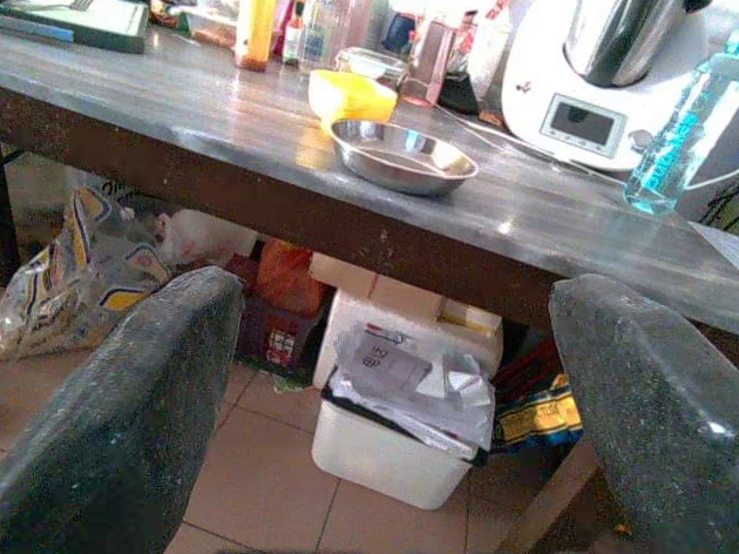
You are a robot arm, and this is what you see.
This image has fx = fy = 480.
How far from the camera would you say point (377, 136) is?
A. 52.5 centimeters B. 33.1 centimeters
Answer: A. 52.5 centimeters
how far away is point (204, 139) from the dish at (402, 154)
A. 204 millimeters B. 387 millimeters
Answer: A. 204 millimeters
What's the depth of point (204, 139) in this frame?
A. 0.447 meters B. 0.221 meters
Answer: A. 0.447 meters
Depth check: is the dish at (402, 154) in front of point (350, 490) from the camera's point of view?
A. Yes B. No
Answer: A. Yes
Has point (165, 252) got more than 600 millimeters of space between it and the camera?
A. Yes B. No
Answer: A. Yes
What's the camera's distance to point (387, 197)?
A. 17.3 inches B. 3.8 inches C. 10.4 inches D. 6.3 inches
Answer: A. 17.3 inches
